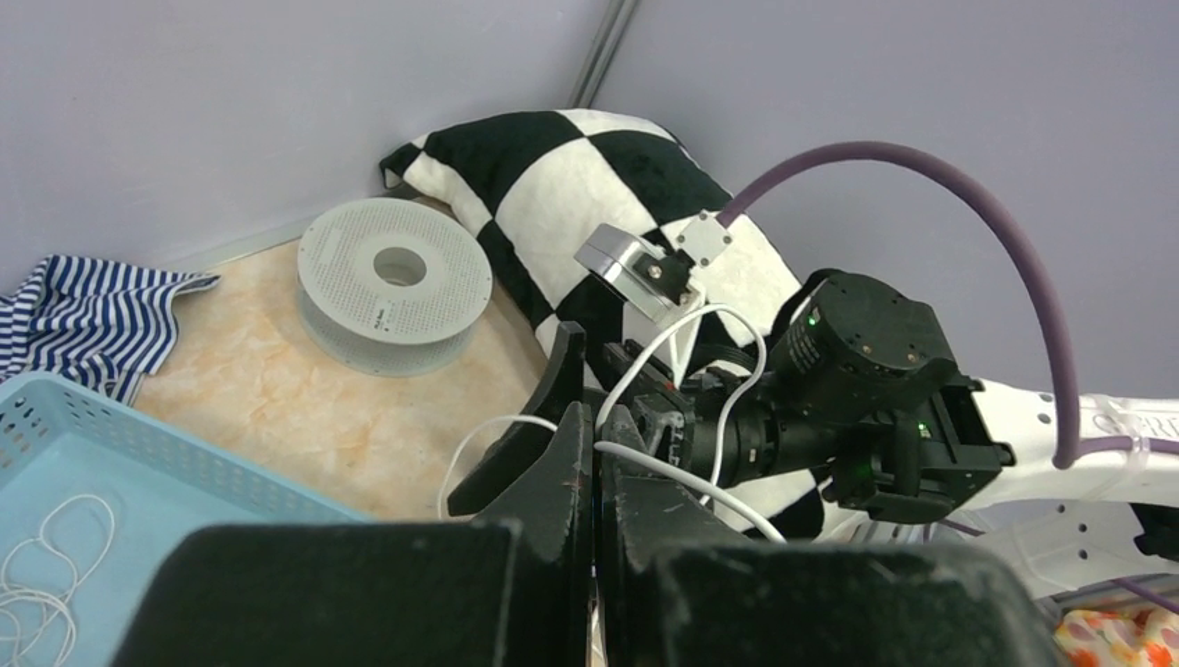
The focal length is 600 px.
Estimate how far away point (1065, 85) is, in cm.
60.6
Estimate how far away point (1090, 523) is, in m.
0.444
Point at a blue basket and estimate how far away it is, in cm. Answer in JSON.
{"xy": [84, 445], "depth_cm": 48.7}
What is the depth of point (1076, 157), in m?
0.626
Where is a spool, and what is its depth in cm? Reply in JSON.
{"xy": [395, 270], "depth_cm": 65.7}
